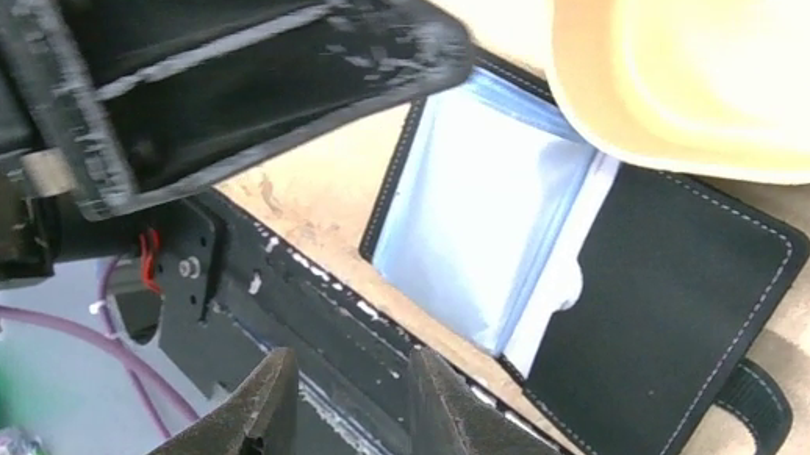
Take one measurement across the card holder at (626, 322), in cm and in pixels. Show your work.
Real span ≈ 16.9 cm
Edges: (388, 168), (787, 402)
Apparent span = sqrt((787 - 388)^2 + (402 - 168)^2) = 463 px
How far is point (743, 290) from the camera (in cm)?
18.5
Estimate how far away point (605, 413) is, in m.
0.231
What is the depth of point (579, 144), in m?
0.227
